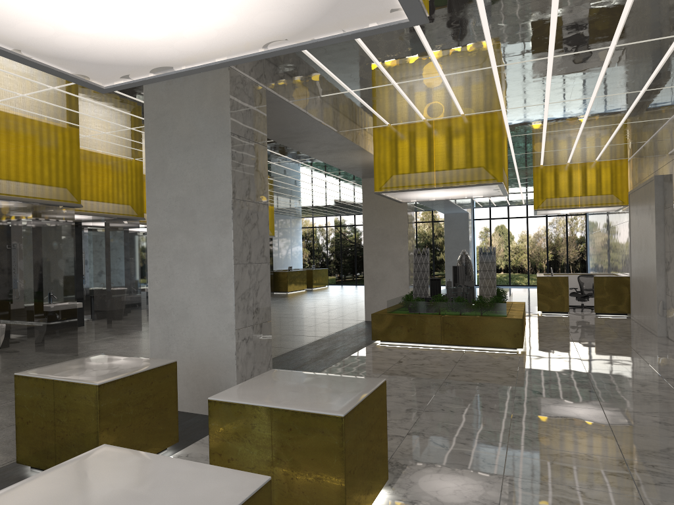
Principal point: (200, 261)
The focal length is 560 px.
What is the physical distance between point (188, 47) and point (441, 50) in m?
6.79

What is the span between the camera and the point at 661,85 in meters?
11.8

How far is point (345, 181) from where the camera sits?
26.0 meters

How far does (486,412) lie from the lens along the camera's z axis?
8.64 meters

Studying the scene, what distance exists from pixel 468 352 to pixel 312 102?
7415 mm

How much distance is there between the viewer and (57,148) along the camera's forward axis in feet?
45.7

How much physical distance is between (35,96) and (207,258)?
18.7ft

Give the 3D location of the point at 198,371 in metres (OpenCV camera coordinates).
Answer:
(-0.04, 1.74, 8.89)

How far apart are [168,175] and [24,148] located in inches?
213

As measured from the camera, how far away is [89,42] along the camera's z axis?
4.36 m

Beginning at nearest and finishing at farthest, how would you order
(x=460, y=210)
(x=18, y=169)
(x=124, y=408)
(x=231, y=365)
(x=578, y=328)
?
(x=124, y=408) < (x=231, y=365) < (x=18, y=169) < (x=578, y=328) < (x=460, y=210)

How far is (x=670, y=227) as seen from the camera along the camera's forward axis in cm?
1508

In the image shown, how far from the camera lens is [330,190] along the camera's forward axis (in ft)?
95.8

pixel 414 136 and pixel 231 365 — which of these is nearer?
pixel 231 365

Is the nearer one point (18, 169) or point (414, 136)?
point (18, 169)

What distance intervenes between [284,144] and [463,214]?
30263 millimetres

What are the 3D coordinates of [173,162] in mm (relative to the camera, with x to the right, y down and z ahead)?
(-431, -1599, 9069)

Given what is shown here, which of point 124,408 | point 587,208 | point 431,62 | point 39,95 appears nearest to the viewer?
point 124,408

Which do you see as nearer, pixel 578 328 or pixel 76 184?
pixel 76 184

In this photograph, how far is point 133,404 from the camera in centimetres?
644

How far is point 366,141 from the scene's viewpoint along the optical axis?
1550 centimetres

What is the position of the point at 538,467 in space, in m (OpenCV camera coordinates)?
(3.85, 2.35, 6.40)

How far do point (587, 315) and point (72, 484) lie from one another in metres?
23.8
